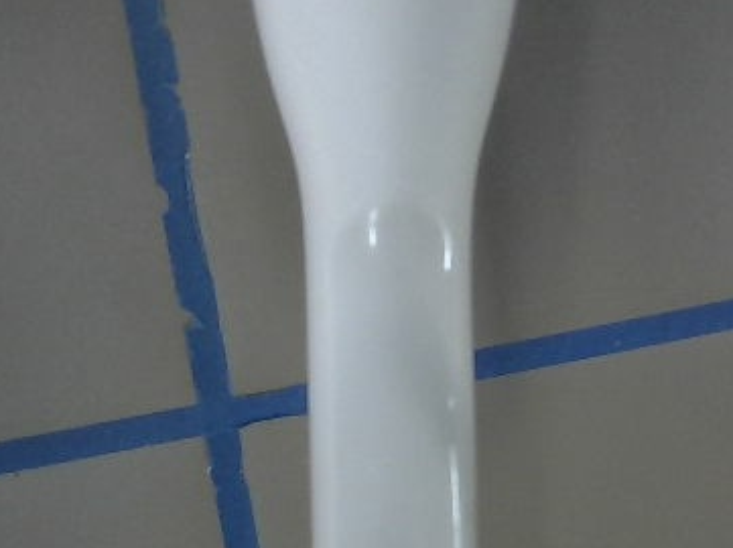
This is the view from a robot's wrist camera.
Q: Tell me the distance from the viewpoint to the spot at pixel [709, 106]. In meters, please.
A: roughly 0.264 meters
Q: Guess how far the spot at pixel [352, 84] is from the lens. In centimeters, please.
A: roughly 13.3 centimeters
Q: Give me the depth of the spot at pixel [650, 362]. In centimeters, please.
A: roughly 28.5 centimeters
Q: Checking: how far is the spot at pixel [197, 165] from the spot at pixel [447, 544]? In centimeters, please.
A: roughly 13.4 centimeters
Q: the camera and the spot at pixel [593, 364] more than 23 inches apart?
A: nope
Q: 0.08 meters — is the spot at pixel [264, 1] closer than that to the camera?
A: nope
